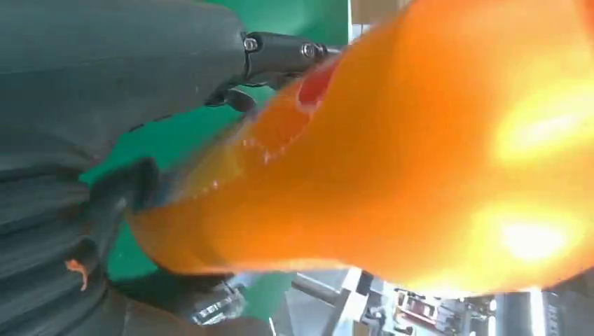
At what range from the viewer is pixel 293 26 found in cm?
53.9

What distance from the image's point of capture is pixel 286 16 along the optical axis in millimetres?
518

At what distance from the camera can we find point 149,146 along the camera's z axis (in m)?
0.34

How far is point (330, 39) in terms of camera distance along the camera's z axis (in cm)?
67.2
